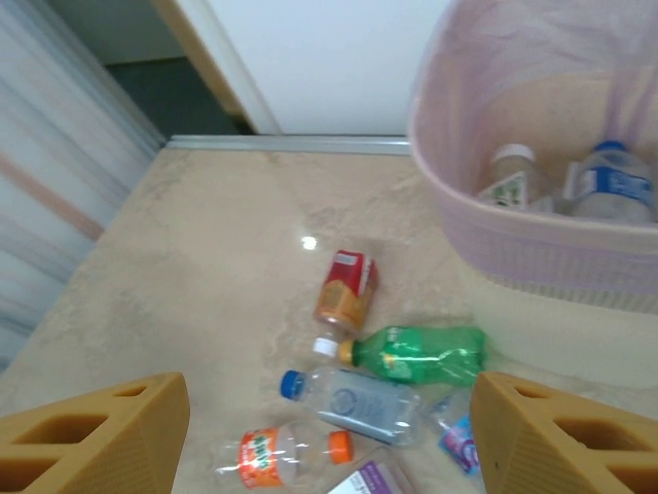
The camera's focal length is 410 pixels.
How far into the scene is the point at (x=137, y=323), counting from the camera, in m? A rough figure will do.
0.65 m
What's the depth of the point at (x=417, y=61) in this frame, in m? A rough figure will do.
0.62 m
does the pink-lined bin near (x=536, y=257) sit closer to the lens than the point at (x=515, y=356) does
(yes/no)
yes
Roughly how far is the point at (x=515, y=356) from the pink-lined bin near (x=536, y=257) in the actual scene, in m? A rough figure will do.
0.24 m
